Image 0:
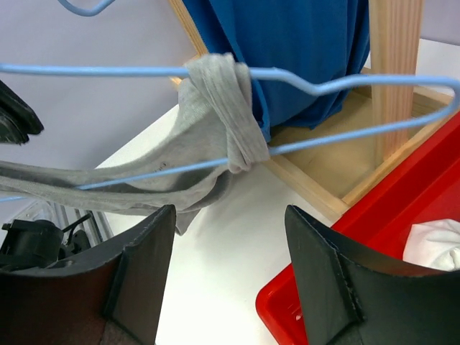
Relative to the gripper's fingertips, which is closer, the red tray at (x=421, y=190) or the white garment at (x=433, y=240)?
the white garment
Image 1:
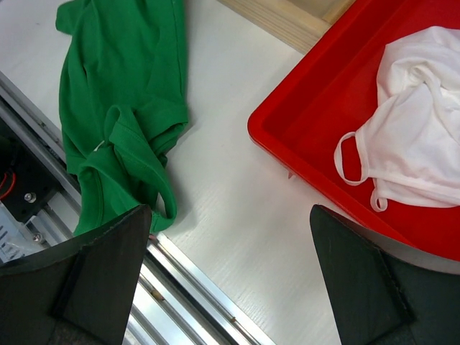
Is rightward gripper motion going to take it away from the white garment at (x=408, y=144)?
no
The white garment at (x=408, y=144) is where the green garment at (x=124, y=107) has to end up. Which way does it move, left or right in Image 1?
right
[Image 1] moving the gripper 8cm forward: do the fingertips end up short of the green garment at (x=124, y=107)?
yes
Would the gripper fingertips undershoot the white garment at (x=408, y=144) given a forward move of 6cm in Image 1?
yes
